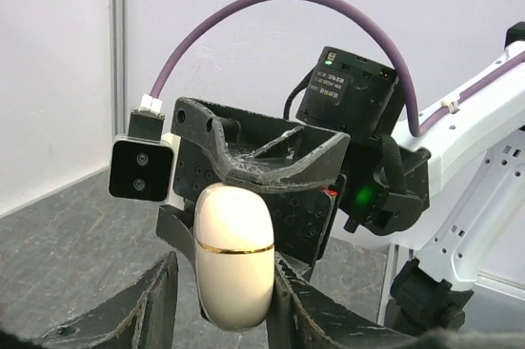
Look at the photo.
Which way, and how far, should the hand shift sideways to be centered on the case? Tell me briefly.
Approximately 0.4 centimeters to the right.
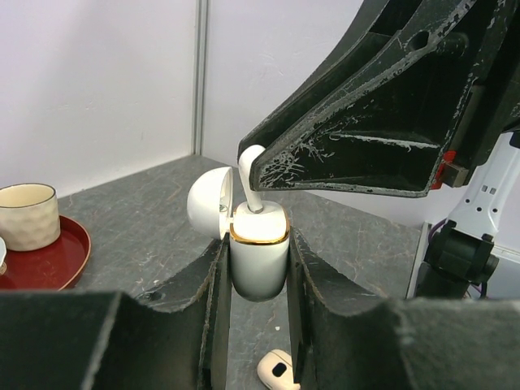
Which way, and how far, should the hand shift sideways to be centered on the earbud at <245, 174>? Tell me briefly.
Approximately 0.6 centimeters to the left.
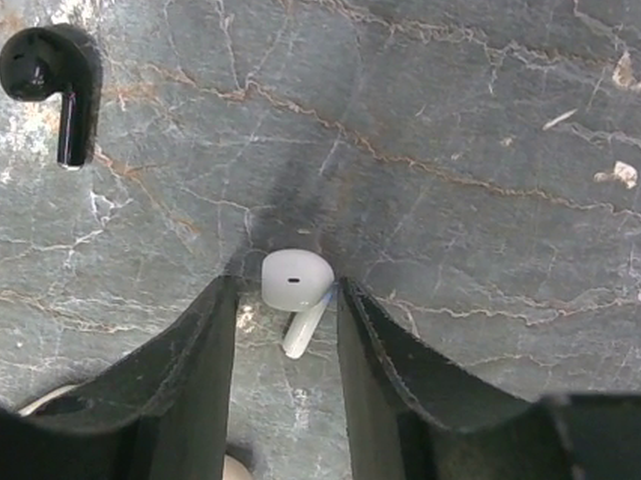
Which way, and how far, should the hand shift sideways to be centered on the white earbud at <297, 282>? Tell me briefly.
Approximately 0.3 centimeters to the right.
